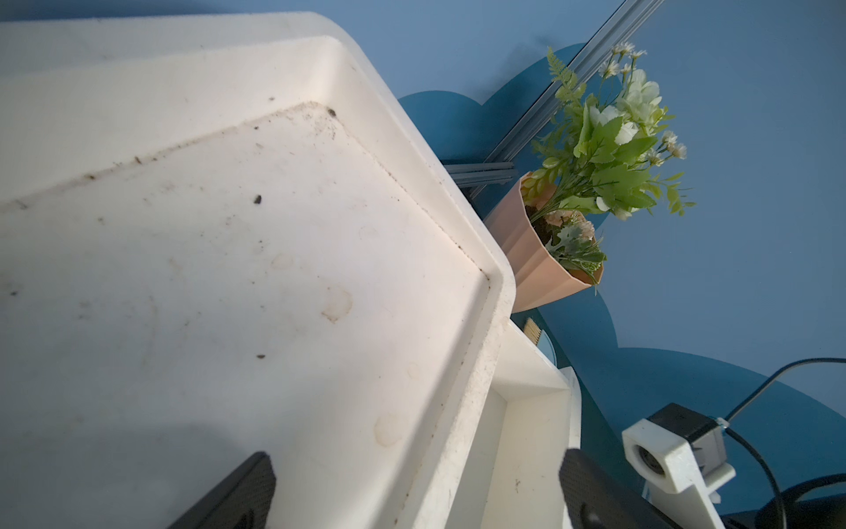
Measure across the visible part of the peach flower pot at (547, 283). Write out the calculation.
True size ≈ 17.6 cm
Edges: (514, 185), (552, 301)
Size in the image = √((552 − 514)² + (301 − 185)²) = 122 px
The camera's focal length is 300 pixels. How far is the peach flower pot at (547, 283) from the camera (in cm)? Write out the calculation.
Depth = focal length × true size ÷ size in the image = 300 × 17.6 ÷ 122 = 43.3 cm
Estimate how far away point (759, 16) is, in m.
0.394
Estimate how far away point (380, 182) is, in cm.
18.7
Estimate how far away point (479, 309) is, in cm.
18.6
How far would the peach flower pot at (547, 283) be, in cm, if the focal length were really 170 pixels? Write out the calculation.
Depth = focal length × true size ÷ size in the image = 170 × 17.6 ÷ 122 = 24.5 cm
